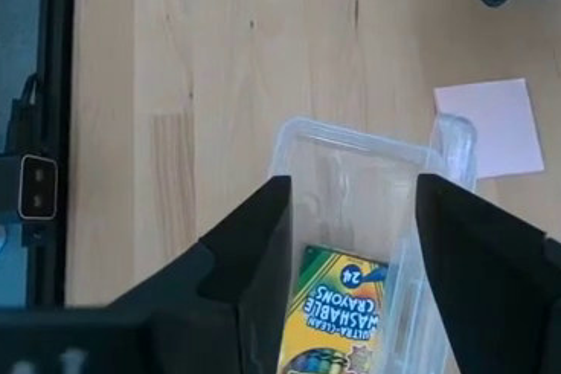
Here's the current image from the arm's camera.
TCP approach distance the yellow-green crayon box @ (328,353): 16.0cm
